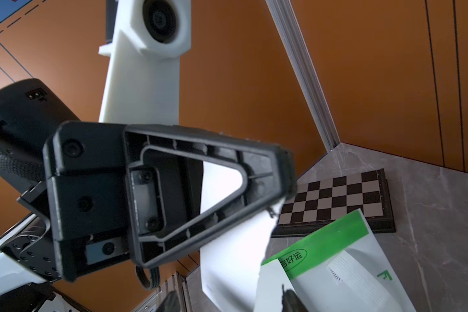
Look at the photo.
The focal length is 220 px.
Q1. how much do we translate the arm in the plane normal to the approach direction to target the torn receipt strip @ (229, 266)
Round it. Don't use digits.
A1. Left: zero centimetres, up: one centimetre

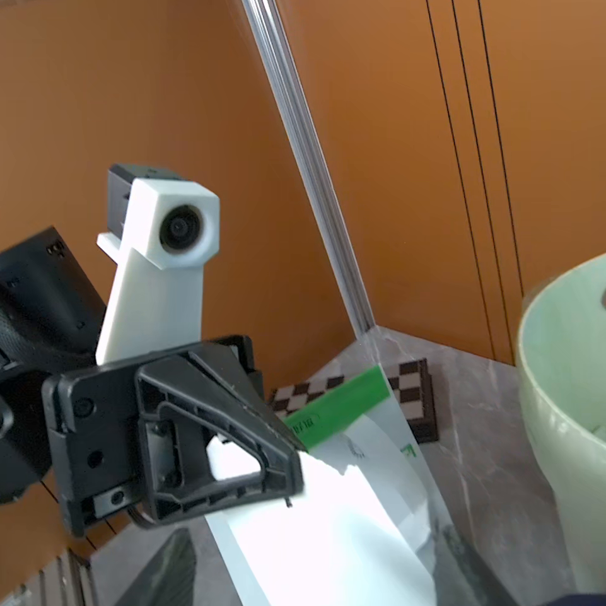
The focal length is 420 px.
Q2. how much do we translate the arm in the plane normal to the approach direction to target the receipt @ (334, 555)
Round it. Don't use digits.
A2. Right: one centimetre, down: five centimetres

